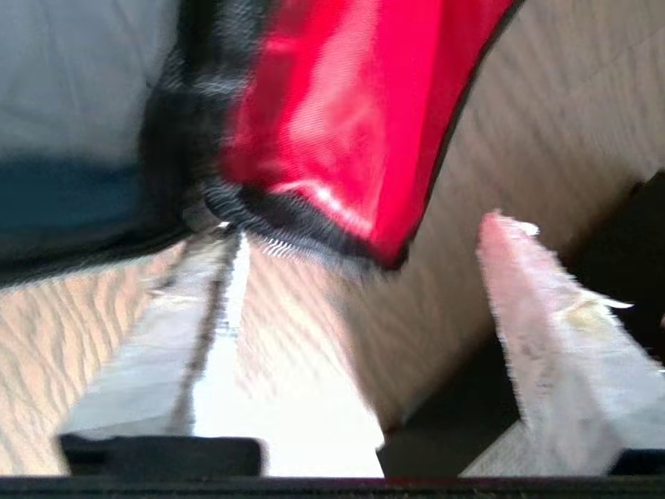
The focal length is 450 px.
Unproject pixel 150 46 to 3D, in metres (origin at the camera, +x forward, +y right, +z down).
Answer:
(0.219, -0.090, -0.101)

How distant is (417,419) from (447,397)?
0.108ft

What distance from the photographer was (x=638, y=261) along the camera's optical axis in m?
0.288

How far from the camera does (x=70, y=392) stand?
299mm

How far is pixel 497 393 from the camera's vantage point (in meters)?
0.311

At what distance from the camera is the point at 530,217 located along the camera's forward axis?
1.093 feet

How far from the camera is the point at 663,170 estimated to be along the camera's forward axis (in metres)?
0.322

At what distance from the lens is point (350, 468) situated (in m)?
0.387

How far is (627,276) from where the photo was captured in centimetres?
28.7

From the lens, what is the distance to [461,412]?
0.328 metres

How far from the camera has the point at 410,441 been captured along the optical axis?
0.353m

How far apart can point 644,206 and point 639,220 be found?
0.043ft

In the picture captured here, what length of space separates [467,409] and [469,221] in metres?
0.137

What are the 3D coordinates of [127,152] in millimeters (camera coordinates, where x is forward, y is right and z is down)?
(237, -111, -52)

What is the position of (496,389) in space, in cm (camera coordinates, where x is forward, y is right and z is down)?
(31.4, 11.6, 9.9)
